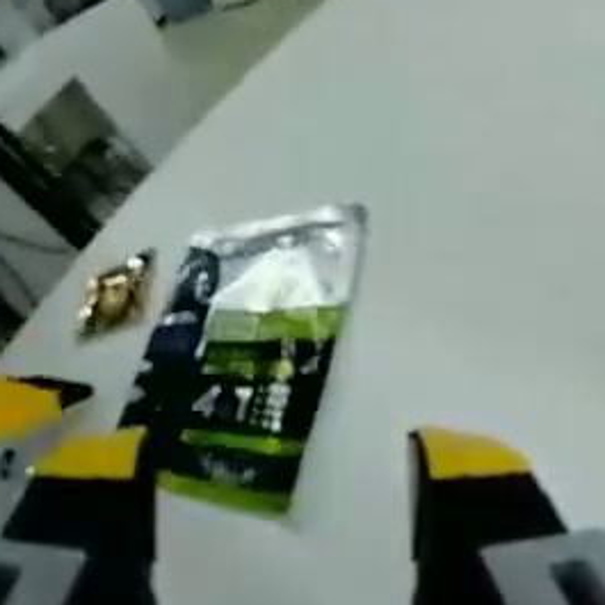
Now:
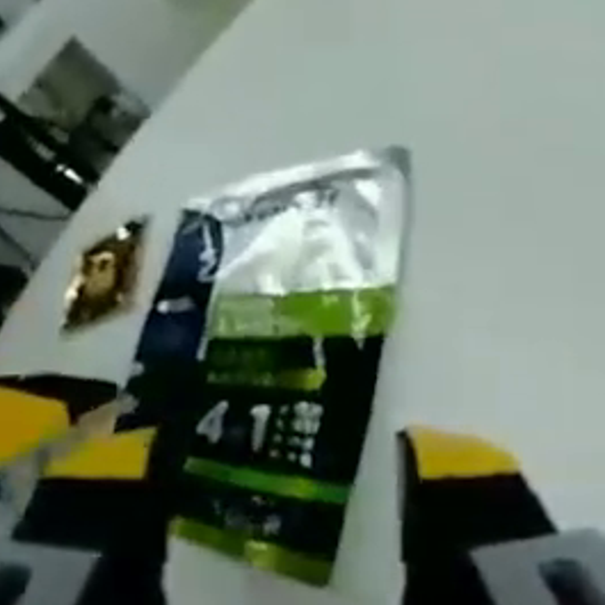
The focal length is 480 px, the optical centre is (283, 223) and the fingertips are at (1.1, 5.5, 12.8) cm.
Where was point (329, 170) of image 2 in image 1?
[305, 221]
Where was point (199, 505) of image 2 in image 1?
[190, 465]
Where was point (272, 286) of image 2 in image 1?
[256, 306]
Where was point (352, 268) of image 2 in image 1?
[316, 292]
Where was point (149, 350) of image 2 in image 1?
[156, 351]
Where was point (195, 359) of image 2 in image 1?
[194, 357]
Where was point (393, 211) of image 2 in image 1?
[350, 253]
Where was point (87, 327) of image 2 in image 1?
[102, 335]
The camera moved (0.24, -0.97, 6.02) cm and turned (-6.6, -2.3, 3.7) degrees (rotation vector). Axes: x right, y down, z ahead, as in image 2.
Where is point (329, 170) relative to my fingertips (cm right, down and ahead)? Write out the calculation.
Match in image 1: (305, 221)
Lens distortion: small
Corrected for the turn = (305, 221) rotated by (6.6, 2.3, -3.7) degrees = (323, 163)
Parallax in y = 163 - 170 = -7 px, too small to triangulate
Depth: about 19.9 cm
Right of the camera = (x - centre x) * depth / focal length = (329 - 283) * 19.9 / 480 = 1.9 cm
Down from the camera = (y - centre y) * depth / focal length = (170 - 223) * 19.9 / 480 = -2.2 cm
Offset = (right, down, depth) - fingertips = (1.9, -2.2, 19.9) - (1.1, 5.5, 12.8) = (0.8, -7.7, 7.1) cm
Would the fingertips close on that exact spot? no
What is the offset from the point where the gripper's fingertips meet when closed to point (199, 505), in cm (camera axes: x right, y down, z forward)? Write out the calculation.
Match in image 1: (190, 465)
Lens distortion: too large to triangulate
Depth: about 13.9 cm
Right of the camera: about -2.8 cm
Down from the camera: about 9.5 cm
Offset = (right, down, depth) - fingertips = (-2.8, 9.5, 13.9) - (1.1, 5.5, 12.8) = (-3.9, 4.0, 1.1) cm
Would the fingertips close on that exact spot? no
